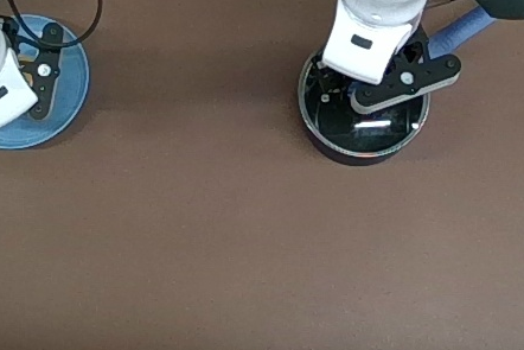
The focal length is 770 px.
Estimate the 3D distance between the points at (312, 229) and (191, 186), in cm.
17.5
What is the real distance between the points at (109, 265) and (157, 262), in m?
0.06
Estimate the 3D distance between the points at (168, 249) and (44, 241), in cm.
16.7
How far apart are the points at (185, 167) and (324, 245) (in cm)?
21.7
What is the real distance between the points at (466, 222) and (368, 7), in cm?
43.2
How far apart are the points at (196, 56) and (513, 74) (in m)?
0.46
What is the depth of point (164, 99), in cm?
110.3
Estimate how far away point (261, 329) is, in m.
1.00
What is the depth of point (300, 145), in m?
1.07
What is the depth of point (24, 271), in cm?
102.4
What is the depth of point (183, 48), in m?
1.13
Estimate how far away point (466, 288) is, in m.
1.02
